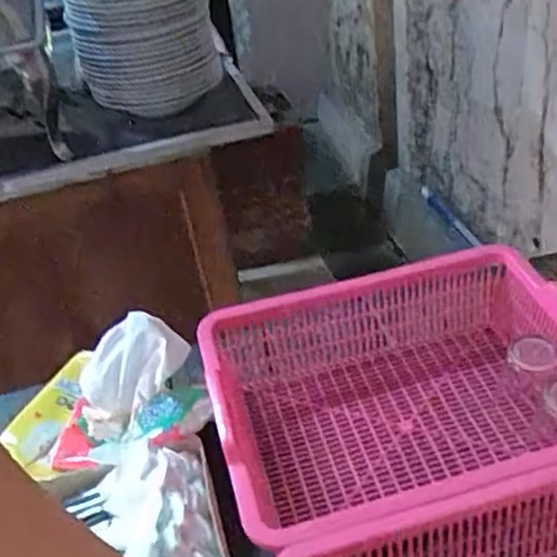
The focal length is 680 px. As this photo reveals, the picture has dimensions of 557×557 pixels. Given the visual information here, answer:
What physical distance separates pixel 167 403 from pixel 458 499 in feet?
1.09

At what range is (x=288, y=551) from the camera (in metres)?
0.53

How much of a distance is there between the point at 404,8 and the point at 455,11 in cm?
35.6

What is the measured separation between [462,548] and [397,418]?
7.61 inches

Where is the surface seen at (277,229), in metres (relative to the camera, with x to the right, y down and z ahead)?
(0.000, -0.128, 1.844)

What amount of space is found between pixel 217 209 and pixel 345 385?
536 millimetres

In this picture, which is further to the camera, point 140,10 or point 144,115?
point 144,115

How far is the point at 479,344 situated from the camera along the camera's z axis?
0.83 meters

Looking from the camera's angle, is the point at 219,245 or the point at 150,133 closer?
the point at 150,133

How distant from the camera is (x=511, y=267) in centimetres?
80.5

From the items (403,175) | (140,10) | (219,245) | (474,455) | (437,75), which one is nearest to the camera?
(474,455)

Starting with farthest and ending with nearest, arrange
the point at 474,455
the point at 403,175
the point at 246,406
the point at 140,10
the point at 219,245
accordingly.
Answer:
1. the point at 403,175
2. the point at 219,245
3. the point at 140,10
4. the point at 246,406
5. the point at 474,455

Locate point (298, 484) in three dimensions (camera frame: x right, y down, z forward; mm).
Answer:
(21, 217, 701)

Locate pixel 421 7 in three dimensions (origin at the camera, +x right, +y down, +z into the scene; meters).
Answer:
(0.358, -0.669, 1.731)

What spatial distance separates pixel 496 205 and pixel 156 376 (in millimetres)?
1176

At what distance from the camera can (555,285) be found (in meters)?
0.73

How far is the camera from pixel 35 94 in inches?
41.30

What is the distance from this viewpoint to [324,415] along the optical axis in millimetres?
761

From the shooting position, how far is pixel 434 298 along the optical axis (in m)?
0.85

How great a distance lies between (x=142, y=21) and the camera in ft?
3.38

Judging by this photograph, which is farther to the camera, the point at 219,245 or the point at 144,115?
the point at 219,245

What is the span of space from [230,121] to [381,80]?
1124 mm

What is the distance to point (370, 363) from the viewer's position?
2.669 ft
